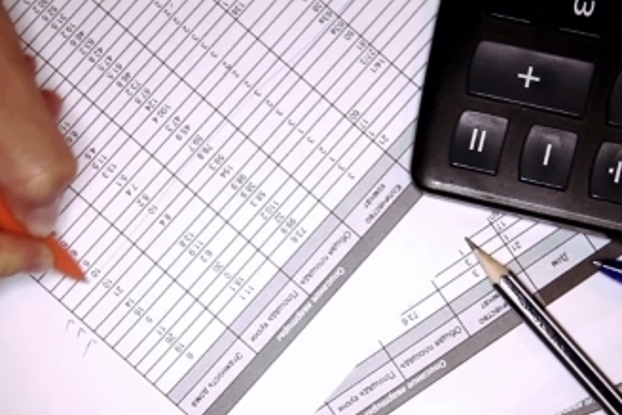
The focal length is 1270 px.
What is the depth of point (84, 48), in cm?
41.5
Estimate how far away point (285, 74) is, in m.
0.408
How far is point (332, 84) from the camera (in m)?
0.406
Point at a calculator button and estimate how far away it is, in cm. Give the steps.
Location: (530, 78)
Endpoints: (471, 65), (588, 90)
Apparent span = √((588 − 471)² + (90 − 65)²) = 120 px
Physical span ≈ 3.6 cm
Depth = focal length × physical span / apparent span = 1270 × 3.6 / 120 = 38.1 cm
